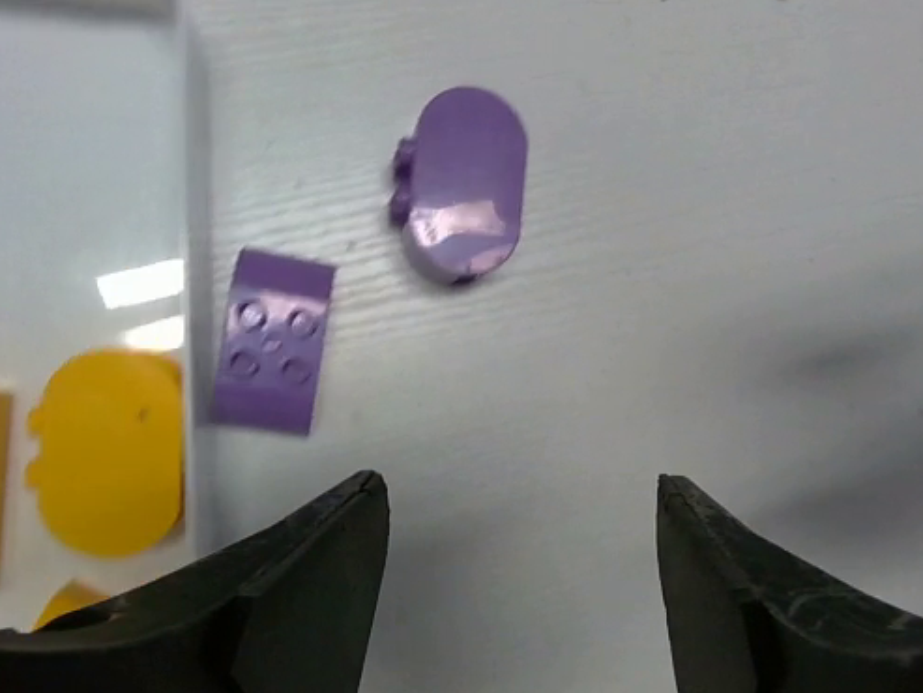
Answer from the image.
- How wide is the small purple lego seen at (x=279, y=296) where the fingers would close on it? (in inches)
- My estimate is 1.2 in.
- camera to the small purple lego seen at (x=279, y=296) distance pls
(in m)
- I'd estimate 0.241 m.
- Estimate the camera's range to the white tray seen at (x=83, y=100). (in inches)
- Its depth is about 9.3 in.
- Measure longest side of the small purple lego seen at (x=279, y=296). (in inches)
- around 2.3 in
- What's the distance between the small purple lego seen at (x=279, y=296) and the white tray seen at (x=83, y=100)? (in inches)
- Estimated: 3.5 in.
